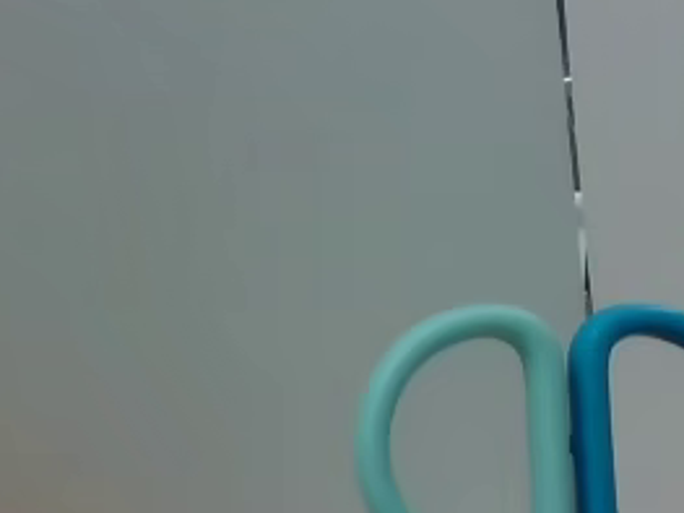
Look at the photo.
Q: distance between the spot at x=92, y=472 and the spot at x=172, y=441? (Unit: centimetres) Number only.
4.0

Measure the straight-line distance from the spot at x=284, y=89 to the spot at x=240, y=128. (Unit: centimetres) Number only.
3.2

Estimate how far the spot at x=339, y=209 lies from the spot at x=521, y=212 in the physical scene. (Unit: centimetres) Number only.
13.1

